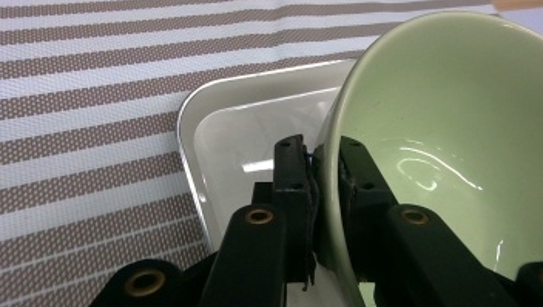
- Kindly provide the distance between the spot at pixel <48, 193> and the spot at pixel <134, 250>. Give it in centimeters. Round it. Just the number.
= 5
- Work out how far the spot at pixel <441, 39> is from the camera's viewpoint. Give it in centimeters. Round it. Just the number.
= 11
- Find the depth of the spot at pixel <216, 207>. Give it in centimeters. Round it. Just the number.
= 16
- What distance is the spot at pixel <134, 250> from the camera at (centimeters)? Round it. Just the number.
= 15
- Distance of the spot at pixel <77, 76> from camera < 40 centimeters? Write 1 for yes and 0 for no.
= 1
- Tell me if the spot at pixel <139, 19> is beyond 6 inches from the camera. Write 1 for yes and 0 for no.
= 1
